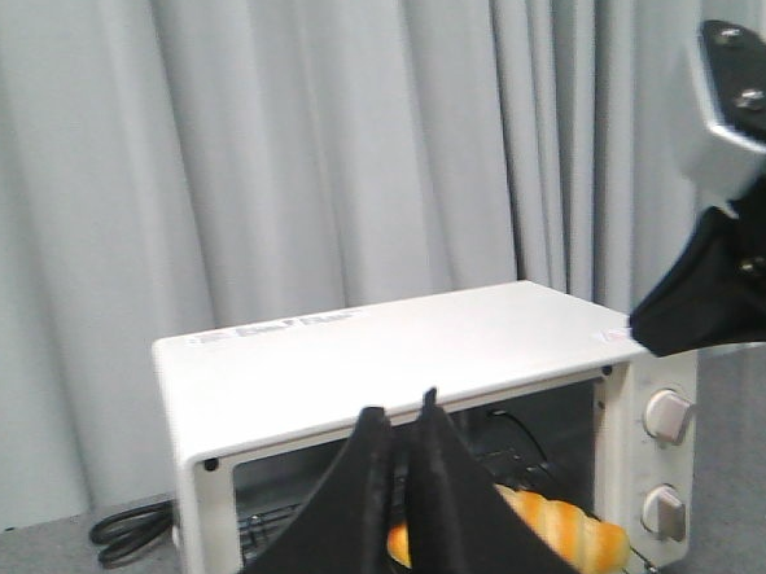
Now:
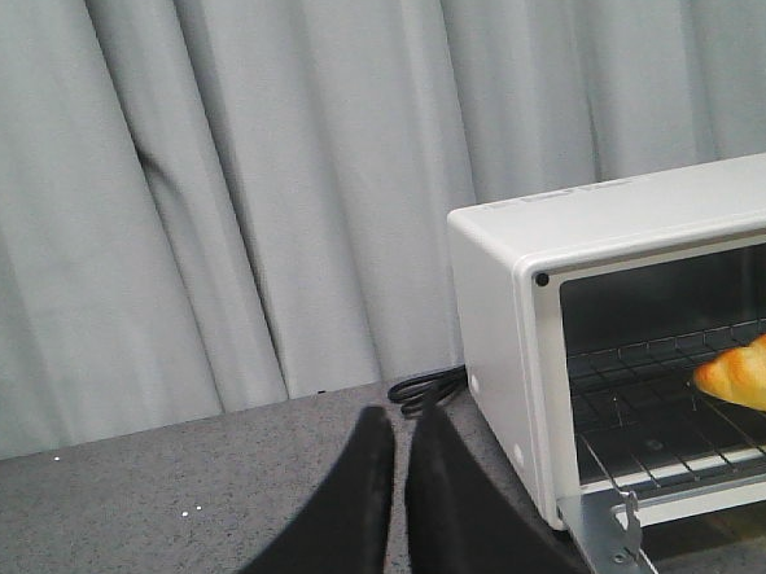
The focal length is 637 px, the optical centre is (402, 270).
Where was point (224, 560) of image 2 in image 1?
out of view
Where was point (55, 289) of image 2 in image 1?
out of view
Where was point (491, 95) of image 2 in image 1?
[233, 201]
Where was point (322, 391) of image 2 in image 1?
[10, 528]
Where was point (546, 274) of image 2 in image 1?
[214, 459]
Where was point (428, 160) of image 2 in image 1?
[155, 266]
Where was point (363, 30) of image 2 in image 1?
[84, 122]
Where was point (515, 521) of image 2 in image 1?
on the gripper
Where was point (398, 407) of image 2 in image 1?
[98, 551]
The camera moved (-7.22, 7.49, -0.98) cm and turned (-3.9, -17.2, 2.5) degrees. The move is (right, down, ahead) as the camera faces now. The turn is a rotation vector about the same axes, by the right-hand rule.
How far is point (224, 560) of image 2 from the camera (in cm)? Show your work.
In image 1: out of view, so can't triangulate
Depth ~ 47.1 cm
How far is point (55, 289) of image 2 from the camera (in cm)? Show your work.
In image 1: out of view, so can't triangulate
Depth ~ 66.5 cm
